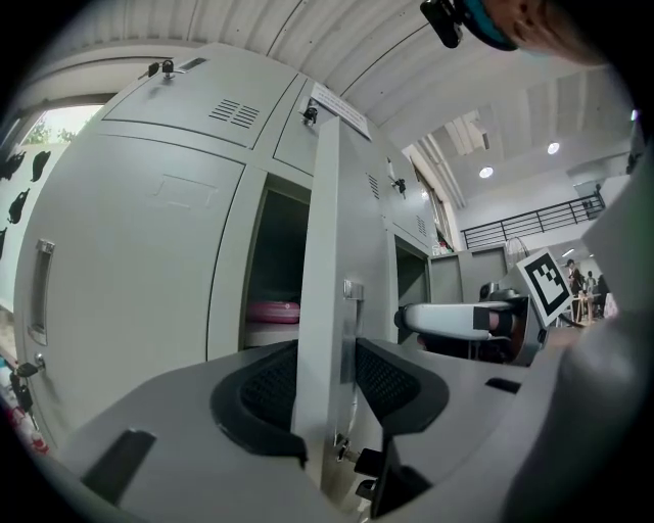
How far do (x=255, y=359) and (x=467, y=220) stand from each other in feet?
22.917

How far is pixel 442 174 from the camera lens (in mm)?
3666

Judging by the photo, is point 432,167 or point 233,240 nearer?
point 233,240

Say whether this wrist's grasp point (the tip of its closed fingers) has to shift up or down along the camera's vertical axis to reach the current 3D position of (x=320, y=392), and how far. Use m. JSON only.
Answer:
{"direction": "down", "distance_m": 0.018}

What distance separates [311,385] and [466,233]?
6814 mm

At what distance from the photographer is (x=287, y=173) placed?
0.203m

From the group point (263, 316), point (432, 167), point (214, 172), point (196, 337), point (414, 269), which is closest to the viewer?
point (196, 337)

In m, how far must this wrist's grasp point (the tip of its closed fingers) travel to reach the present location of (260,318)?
0.193

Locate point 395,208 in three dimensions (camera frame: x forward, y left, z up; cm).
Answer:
(38.4, -18.8, 14.7)

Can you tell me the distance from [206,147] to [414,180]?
0.711 metres

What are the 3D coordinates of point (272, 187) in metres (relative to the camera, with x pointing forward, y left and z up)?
(0.206, 0.078, 0.111)

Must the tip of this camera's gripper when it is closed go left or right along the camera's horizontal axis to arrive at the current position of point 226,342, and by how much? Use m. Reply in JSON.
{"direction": "left", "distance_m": 0.105}

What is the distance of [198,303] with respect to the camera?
119 mm

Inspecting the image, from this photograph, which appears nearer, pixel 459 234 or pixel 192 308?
pixel 192 308

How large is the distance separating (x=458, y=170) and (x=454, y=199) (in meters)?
1.174

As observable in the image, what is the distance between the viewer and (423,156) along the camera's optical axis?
317.6 centimetres

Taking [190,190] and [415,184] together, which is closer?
[190,190]

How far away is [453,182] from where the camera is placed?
3.810m

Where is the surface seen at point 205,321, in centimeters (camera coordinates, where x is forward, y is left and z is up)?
(12.0, 11.3, -5.5)

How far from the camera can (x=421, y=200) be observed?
1.825 feet

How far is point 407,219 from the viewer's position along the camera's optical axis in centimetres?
41.6

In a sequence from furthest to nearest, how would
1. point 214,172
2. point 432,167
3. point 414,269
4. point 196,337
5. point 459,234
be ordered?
point 459,234 → point 432,167 → point 414,269 → point 214,172 → point 196,337

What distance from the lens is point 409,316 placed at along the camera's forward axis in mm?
125

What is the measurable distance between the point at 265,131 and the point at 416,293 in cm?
65.1

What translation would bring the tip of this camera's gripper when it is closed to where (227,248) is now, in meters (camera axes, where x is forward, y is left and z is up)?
(0.033, 0.109, 0.068)

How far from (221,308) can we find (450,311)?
207 millimetres

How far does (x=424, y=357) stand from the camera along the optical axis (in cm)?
6.2
